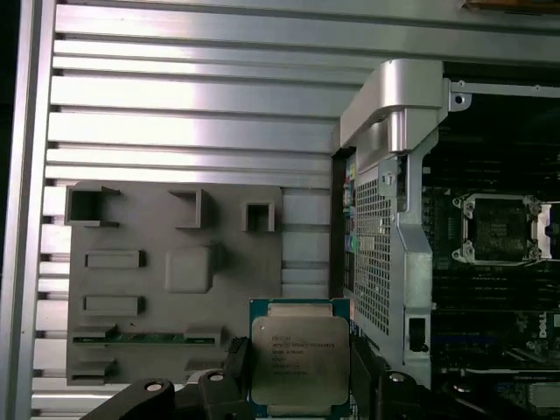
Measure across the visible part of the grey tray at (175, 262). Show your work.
Physical span ~ 21.6 cm
Opposite edges: (70, 282), (280, 282)
Apparent span = 280 - 70 = 210 px
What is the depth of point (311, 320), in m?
0.152
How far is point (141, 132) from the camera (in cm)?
37.0
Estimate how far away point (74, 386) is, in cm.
35.5
